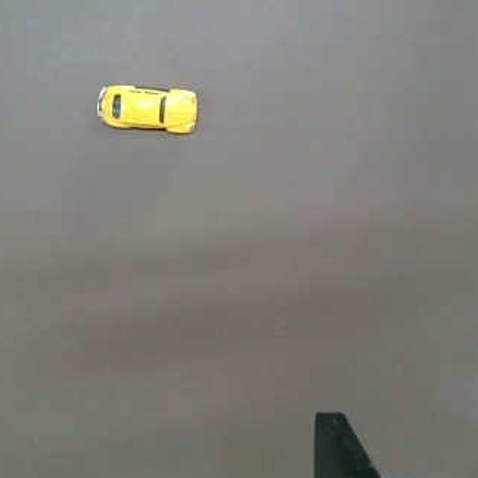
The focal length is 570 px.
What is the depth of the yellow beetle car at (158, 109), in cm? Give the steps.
Actual size ≈ 10.9 cm
Edges: (97, 106), (196, 112)
Size in pixels = sqrt((196 - 97)^2 + (112 - 106)^2) = 99 px
Depth = focal length * actual size / size in pixels = 570 * 10.9 / 99 = 62.8 cm
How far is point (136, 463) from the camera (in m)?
0.729
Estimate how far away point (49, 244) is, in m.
0.670
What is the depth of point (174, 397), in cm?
71.2
